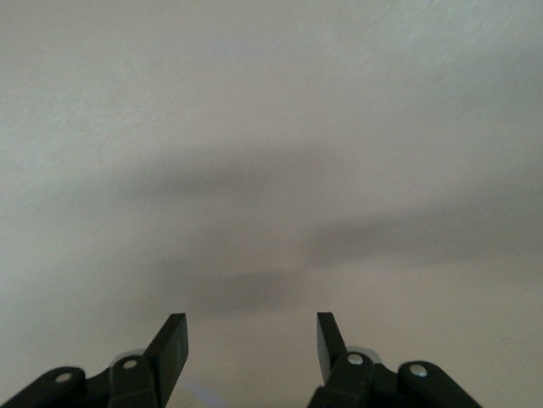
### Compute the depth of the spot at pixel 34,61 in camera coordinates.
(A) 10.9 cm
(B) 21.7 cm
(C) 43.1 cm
(B) 21.7 cm

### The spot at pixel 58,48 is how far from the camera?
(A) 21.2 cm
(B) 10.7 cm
(A) 21.2 cm

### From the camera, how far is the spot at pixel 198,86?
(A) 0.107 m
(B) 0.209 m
(B) 0.209 m

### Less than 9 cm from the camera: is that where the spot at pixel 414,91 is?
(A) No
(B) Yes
(A) No

